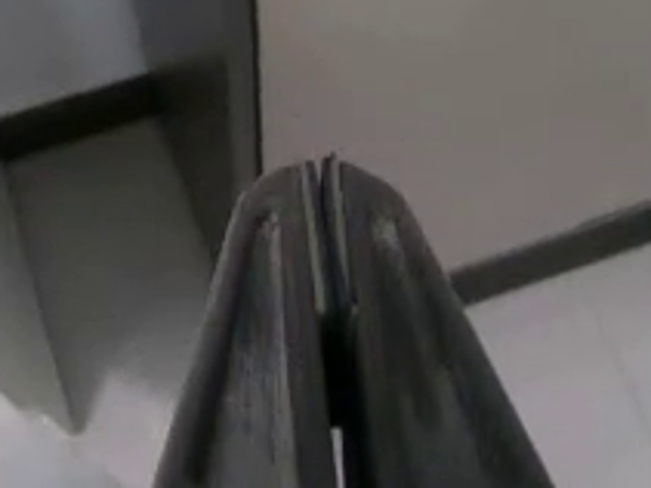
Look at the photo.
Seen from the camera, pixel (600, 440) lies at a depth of eight hundred ninety-one millimetres.
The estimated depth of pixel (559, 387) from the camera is nine hundred millimetres.
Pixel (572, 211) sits seven hundred forty-three millimetres from the camera.
